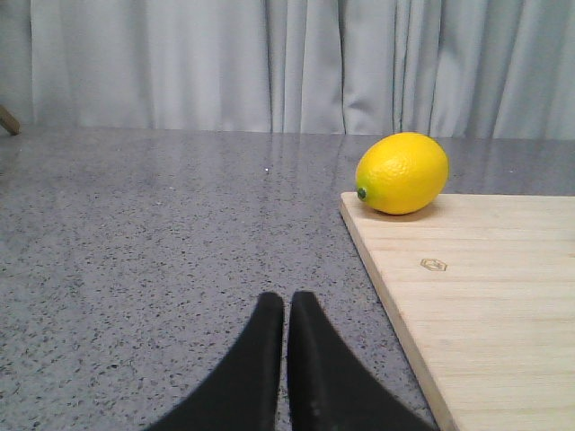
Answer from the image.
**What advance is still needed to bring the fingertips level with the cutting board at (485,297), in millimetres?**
Around 131 mm

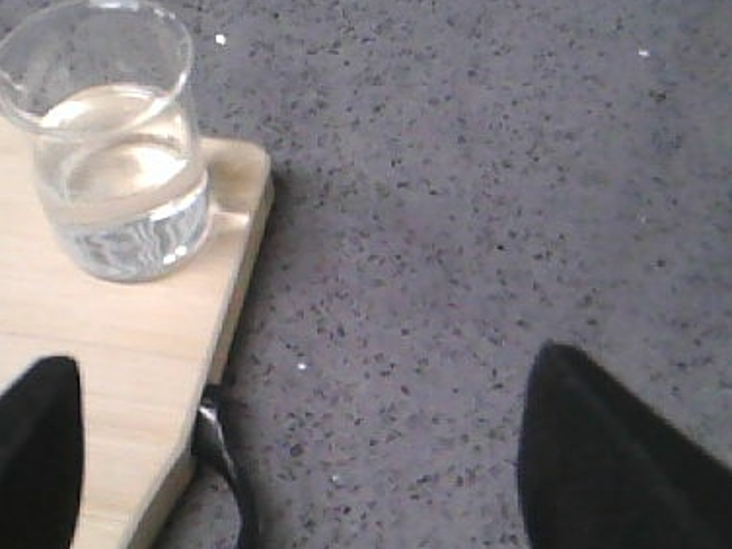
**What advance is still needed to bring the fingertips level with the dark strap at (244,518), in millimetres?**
Around 76 mm

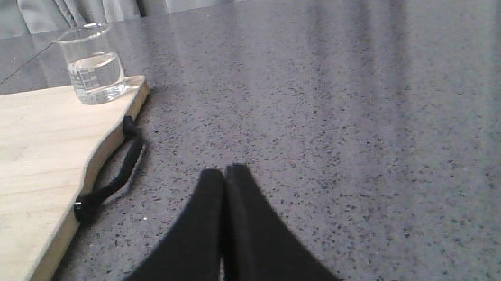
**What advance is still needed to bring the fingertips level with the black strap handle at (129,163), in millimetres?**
Around 155 mm

